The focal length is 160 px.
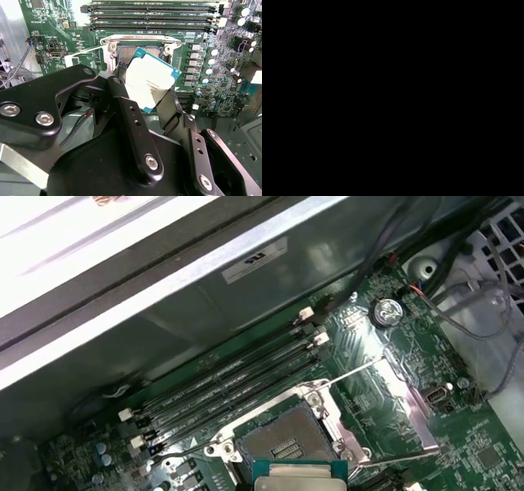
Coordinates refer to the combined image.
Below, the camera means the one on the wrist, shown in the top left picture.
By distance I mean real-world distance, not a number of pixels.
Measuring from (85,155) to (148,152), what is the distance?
0.03 metres

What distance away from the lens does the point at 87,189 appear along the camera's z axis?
0.05m

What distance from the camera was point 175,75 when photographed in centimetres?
15.1

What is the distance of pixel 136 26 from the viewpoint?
0.19 meters

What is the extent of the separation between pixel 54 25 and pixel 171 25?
5.62 inches

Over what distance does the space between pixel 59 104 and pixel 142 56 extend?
8.7 centimetres

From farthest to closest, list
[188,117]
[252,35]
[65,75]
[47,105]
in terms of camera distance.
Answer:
[252,35], [188,117], [65,75], [47,105]

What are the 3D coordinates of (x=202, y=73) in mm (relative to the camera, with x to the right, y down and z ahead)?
(100, -33, 223)

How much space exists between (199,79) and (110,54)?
0.424ft

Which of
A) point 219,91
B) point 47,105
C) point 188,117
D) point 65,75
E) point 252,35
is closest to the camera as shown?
point 47,105

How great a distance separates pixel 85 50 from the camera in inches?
8.44

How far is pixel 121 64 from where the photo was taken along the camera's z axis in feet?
0.48

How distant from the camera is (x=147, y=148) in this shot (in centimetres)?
6.9

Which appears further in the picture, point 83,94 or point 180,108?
point 180,108

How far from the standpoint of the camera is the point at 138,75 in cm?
14.4

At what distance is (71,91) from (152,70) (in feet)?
0.25

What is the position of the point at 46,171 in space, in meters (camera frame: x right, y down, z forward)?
(-0.030, 0.027, 0.057)

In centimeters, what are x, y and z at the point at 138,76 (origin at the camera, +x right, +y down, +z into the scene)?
(0.7, -1.9, 14.5)

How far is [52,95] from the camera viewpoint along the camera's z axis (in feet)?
0.25

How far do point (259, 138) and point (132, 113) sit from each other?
0.18m

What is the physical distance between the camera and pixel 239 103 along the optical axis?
0.23 meters

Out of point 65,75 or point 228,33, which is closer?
point 65,75
